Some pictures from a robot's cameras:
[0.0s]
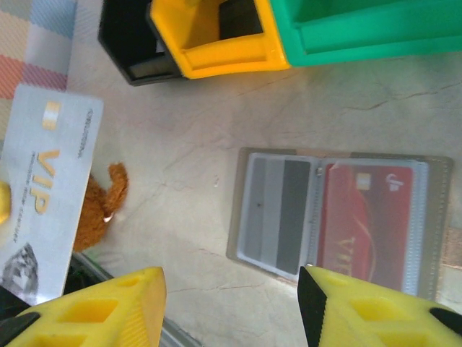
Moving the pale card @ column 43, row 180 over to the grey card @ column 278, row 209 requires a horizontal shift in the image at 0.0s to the right.
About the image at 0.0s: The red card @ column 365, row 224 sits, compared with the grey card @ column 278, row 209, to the right in the photo.
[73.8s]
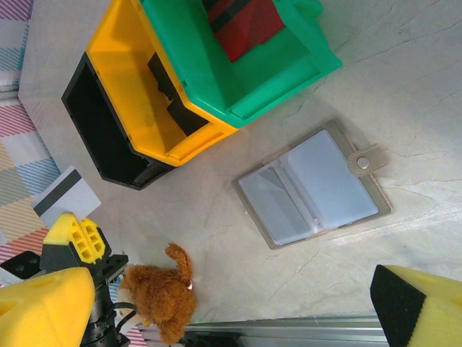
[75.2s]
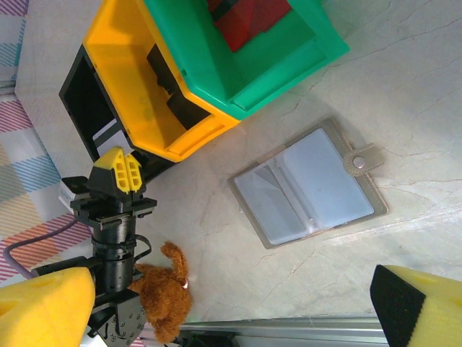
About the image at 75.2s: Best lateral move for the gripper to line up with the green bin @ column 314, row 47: right.
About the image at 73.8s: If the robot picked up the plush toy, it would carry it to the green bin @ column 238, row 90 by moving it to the right in the frame.
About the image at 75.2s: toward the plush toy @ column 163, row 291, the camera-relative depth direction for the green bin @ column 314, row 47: farther
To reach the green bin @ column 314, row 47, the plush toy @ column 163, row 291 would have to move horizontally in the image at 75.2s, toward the right.
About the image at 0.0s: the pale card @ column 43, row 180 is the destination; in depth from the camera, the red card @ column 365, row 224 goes closer
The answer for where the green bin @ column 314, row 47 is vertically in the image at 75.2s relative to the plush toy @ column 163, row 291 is up.
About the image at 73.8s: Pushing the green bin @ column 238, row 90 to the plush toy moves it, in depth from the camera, farther
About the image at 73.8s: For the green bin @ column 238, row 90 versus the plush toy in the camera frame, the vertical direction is up.
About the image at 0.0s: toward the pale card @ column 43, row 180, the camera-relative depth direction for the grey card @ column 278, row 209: closer
